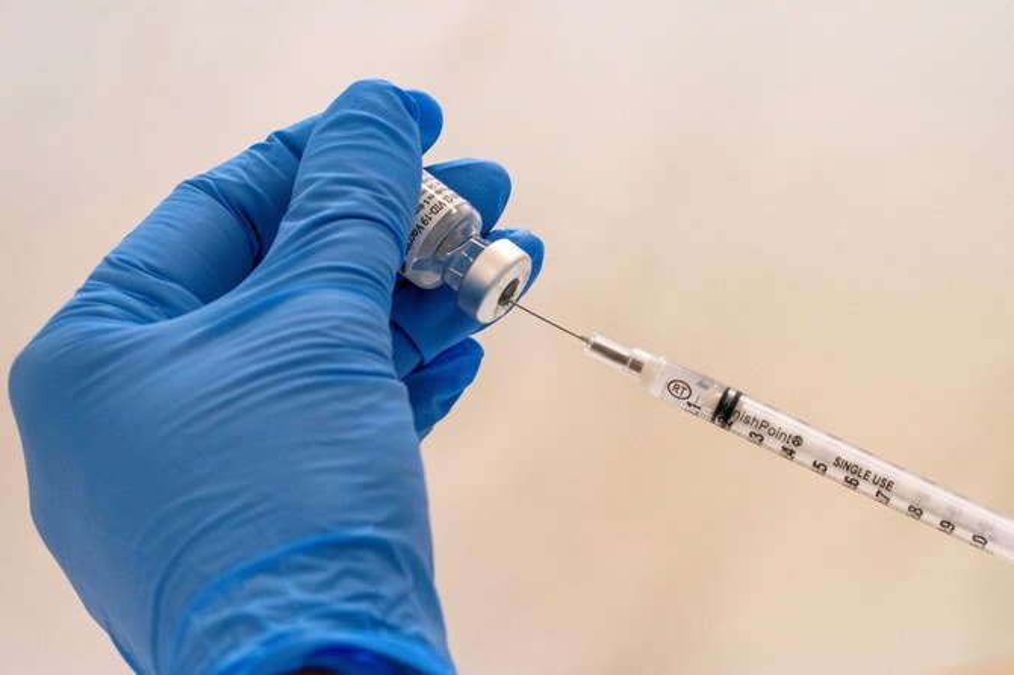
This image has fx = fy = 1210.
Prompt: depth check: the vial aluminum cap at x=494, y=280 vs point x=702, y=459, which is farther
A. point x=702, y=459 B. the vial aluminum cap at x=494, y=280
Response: A

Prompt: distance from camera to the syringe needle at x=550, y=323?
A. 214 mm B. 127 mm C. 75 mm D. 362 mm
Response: A

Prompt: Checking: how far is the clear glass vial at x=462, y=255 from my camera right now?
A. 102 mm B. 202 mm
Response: B

